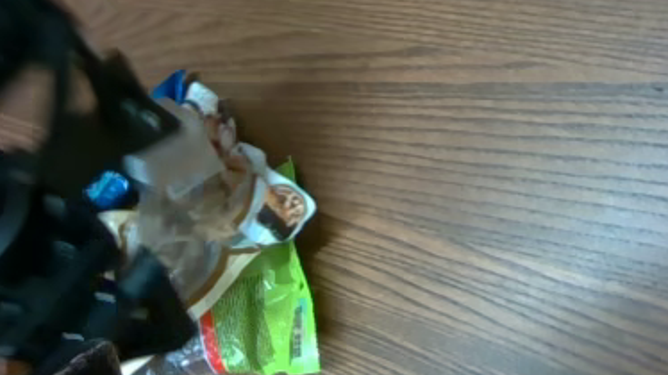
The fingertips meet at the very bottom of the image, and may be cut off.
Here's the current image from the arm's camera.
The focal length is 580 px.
### Is the green packet at (254,340) less than 30 inches from where the fingers end? (Y/N)
Y

